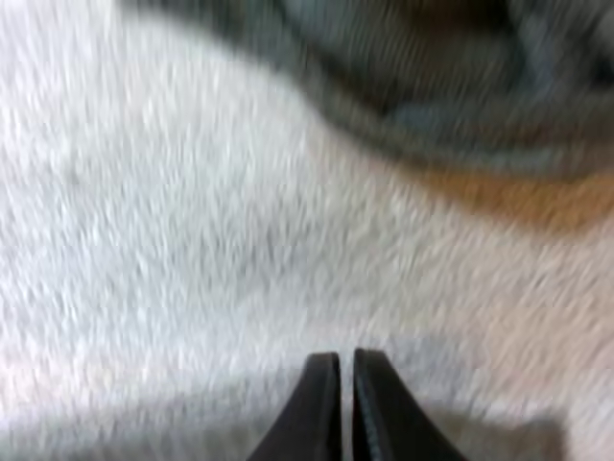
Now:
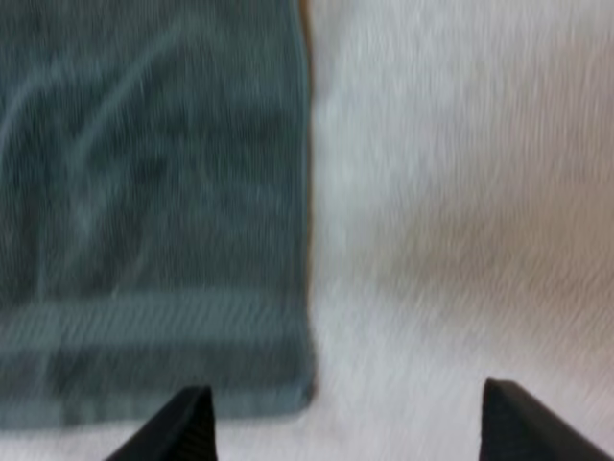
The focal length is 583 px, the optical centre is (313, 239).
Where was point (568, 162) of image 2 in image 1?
out of view
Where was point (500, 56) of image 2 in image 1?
out of view
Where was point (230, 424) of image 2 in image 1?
out of view
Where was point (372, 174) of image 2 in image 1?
out of view
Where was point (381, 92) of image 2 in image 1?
out of view
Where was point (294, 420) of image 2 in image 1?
out of view
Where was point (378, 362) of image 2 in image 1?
out of view
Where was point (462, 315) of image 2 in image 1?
out of view
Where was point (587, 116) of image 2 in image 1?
out of view
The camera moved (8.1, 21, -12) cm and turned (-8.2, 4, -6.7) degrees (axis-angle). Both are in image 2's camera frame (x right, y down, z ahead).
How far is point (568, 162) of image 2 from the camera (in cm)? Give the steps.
Same point in image 1: out of view, so can't triangulate
Depth ~ 28.6 cm
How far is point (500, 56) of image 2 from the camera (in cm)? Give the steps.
Same point in image 1: out of view, so can't triangulate
Depth ~ 28.5 cm
